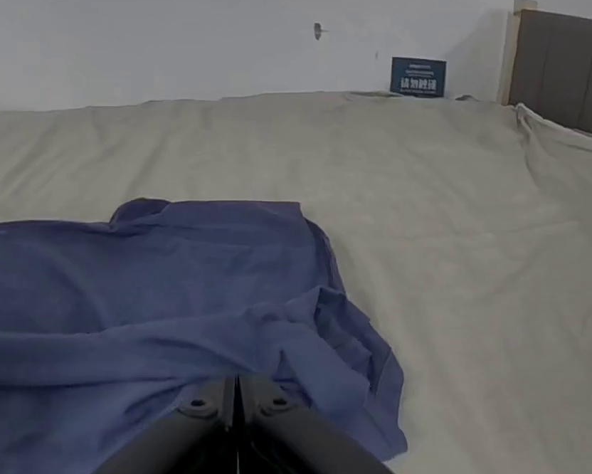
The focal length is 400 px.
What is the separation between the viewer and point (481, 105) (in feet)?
3.250

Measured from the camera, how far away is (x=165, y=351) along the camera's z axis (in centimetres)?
26.4

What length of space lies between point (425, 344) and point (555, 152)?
24.03 inches

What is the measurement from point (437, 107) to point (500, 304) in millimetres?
724

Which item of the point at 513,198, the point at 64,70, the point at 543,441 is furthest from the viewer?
the point at 64,70

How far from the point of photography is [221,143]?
2.204 feet

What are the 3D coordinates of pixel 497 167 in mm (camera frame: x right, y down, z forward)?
(341, -110, 628)

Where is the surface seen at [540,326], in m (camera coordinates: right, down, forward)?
(0.231, 0.086, 0.336)

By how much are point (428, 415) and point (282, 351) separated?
0.115 metres

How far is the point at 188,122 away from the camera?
30.70 inches

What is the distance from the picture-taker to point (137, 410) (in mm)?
238

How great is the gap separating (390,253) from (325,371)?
202 millimetres

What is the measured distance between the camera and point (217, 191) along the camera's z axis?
514mm

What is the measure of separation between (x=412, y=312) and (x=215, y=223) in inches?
8.30

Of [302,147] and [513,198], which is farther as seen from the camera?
[302,147]

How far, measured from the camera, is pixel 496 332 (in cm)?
32.9

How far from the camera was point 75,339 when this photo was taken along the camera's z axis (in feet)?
0.847

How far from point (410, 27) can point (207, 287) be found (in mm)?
1011

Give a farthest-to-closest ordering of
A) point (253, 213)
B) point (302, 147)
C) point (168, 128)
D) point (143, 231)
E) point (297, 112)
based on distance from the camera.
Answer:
1. point (297, 112)
2. point (168, 128)
3. point (302, 147)
4. point (253, 213)
5. point (143, 231)

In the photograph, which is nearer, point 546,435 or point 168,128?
point 546,435

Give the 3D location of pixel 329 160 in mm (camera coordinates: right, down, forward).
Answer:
(52, -117, 617)

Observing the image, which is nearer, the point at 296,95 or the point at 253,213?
the point at 253,213

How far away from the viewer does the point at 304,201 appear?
0.501 meters
